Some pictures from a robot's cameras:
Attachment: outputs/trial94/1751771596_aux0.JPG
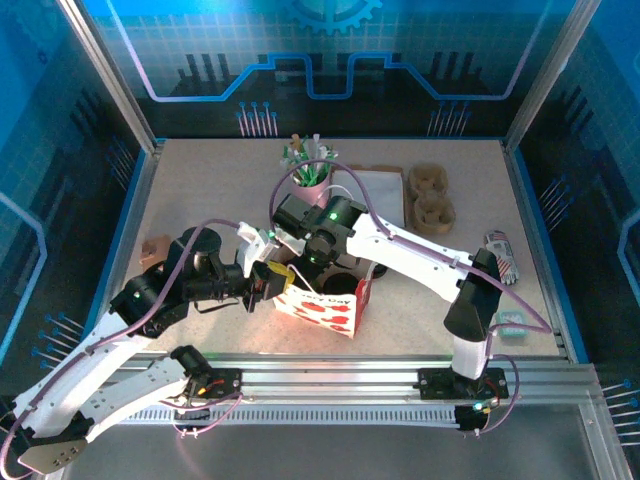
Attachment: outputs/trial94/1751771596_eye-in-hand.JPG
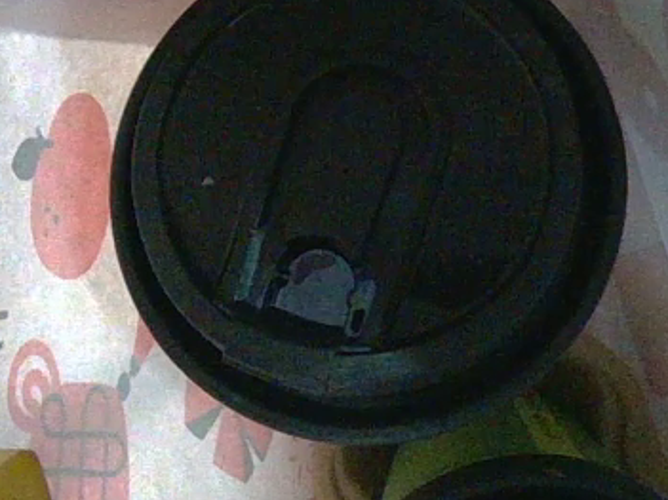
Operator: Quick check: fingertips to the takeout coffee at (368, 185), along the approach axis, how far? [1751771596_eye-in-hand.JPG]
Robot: About 0.037 m.
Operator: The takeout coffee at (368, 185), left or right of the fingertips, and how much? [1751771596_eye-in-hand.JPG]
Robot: 0.008 m left.
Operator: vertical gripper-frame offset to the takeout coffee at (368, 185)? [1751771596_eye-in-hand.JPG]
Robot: 0.025 m up.
